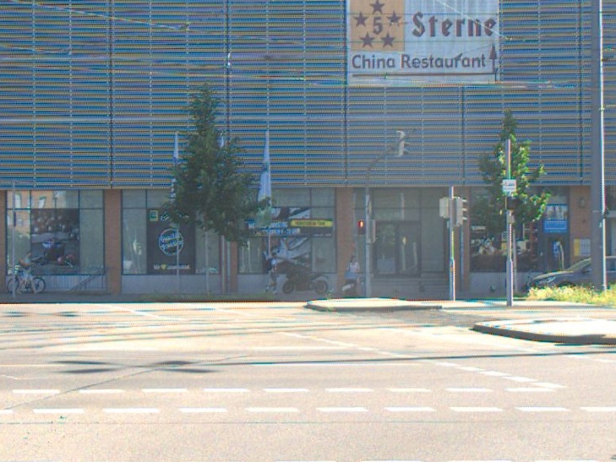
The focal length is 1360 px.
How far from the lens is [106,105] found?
62.1 meters

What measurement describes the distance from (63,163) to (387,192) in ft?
50.8

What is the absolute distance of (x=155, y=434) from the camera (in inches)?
451

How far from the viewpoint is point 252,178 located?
53.8 metres

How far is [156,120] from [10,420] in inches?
2001

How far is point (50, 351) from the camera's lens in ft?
65.5

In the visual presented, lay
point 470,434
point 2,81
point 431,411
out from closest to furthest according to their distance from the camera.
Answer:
point 470,434, point 431,411, point 2,81

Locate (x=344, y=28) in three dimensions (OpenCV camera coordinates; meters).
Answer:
(1.62, -8.87, 63.10)

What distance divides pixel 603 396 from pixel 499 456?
4541 millimetres

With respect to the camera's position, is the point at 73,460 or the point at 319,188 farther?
the point at 319,188

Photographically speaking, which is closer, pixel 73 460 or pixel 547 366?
pixel 73 460

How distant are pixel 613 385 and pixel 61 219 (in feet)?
160

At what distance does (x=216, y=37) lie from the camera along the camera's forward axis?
62583mm

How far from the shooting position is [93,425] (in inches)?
467

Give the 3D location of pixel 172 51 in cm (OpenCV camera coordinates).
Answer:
(-618, -786, 6233)

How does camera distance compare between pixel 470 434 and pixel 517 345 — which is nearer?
pixel 470 434

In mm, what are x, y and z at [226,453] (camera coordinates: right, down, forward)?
(-627, 1642, 10508)

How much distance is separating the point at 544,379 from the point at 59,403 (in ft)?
20.3

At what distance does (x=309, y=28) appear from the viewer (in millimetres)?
62911

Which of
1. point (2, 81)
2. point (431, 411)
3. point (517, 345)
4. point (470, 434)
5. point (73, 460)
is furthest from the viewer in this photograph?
point (2, 81)

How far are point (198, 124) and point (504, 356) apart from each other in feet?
118

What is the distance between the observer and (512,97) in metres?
63.6

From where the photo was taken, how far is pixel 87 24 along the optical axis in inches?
2446
